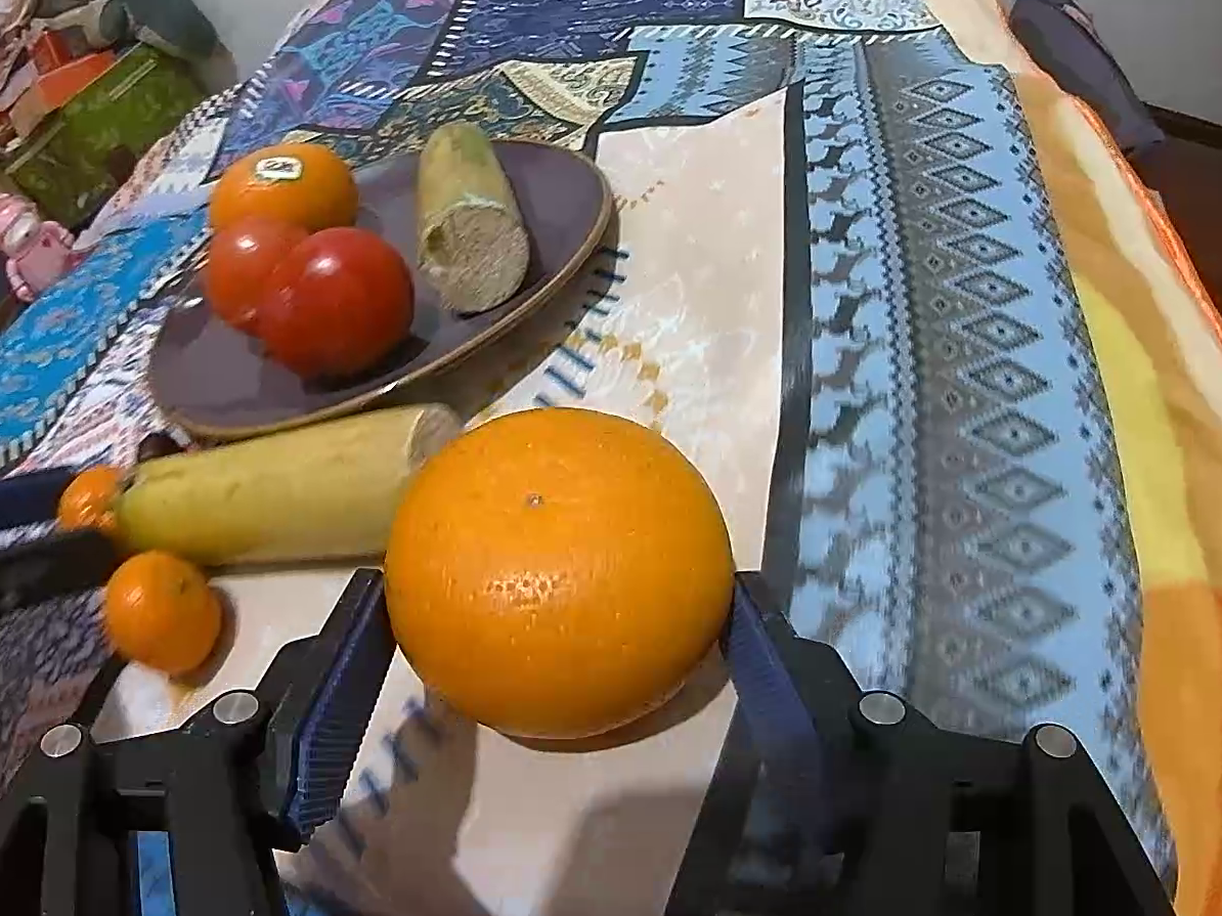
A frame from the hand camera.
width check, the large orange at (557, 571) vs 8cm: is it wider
No.
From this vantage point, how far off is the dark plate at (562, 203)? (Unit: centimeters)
Relative to the camera, the dark plate at (562, 203) sits at a depth of 22.1cm.
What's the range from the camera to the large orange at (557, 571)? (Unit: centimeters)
Measured from the camera, the large orange at (557, 571) is 9.3cm away.
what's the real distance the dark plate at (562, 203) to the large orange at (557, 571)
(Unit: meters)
Straight-line distance, the dark plate at (562, 203) to the large orange at (557, 571): 0.165m.
